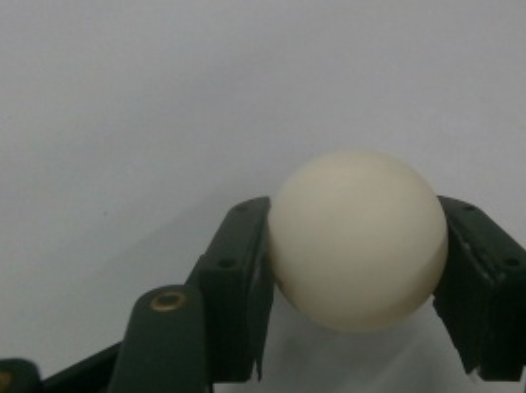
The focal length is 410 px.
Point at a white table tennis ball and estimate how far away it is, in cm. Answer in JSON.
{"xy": [357, 219], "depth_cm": 7.0}
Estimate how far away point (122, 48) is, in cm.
15.2
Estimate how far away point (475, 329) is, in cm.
7.3
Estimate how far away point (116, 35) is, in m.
0.155
